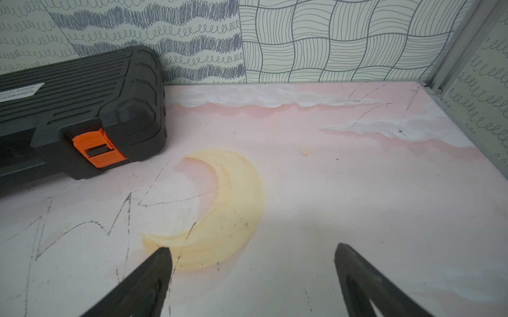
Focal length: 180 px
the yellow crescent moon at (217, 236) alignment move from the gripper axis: 37 mm to the left and 69 mm down
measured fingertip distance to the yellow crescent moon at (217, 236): 105 mm
